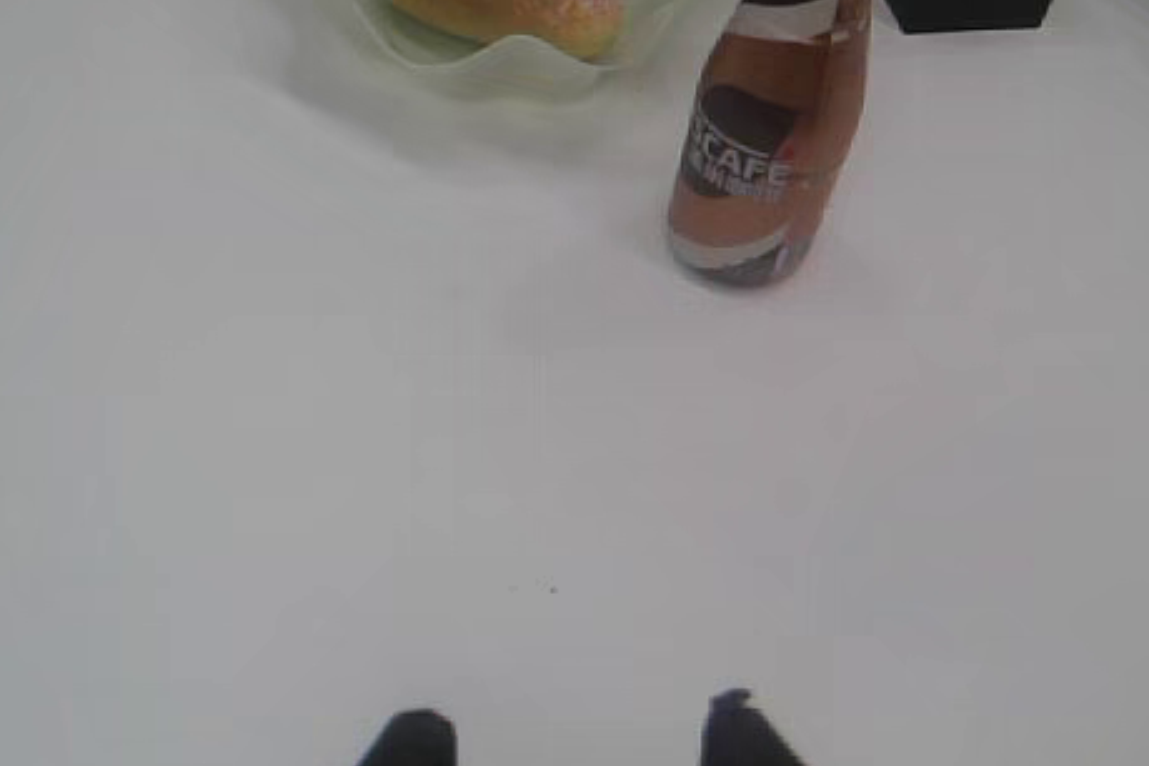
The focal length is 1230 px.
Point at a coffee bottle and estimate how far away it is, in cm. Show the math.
Location: (779, 101)
Edges: (702, 75), (858, 111)
Apparent size = √((858 − 702)² + (111 − 75)²) = 160 px
Actual size ≈ 5.3 cm
Depth = focal length × actual size / apparent size = 1230 × 5.3 / 160 = 40.7 cm
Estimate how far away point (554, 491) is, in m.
0.41
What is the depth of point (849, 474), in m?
0.42
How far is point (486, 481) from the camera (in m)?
0.41
